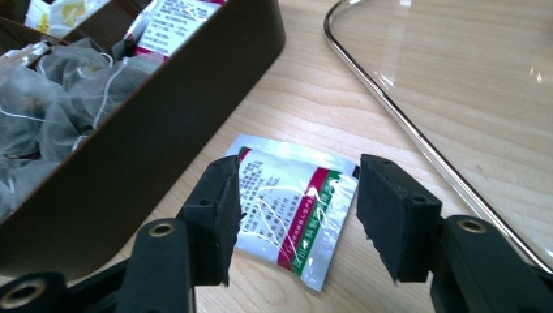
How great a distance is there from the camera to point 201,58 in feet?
0.523

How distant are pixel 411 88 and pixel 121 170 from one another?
0.575 feet

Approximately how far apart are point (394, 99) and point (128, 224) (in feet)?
0.577

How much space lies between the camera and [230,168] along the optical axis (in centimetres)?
9.1

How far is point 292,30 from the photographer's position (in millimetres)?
235

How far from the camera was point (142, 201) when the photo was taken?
16.4 centimetres

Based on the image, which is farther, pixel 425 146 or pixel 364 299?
pixel 425 146

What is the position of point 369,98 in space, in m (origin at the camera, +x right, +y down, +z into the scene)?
(0.060, -0.038, 0.181)

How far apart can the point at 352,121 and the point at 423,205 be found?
0.369 feet

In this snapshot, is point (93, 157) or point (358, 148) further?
point (358, 148)

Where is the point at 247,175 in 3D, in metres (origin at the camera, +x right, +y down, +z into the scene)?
(-0.016, 0.010, 0.160)

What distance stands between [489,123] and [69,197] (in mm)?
216

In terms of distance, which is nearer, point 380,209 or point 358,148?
point 380,209

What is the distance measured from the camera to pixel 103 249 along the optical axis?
0.505 ft

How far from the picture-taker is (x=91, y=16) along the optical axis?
21.6cm

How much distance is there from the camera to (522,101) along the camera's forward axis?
157mm

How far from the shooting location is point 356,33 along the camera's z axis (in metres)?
0.216

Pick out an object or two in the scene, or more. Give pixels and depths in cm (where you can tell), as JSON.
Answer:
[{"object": "dark compartment box", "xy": [162, 123], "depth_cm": 15.5}, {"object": "clear lid", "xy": [457, 98]}, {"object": "foil sachet", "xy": [294, 209], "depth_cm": 14.4}, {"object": "tabletop", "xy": [307, 98], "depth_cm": 19.3}]
